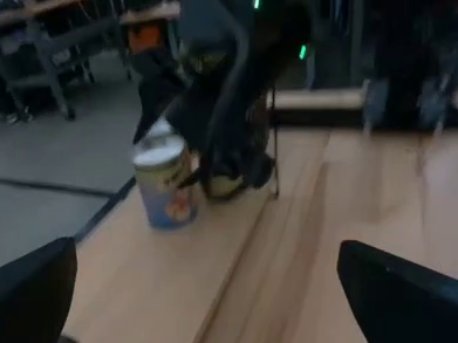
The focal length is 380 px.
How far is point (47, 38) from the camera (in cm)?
381.6
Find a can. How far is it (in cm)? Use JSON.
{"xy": [162, 160], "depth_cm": 43.0}
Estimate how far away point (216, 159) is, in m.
0.380
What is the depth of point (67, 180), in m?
2.671
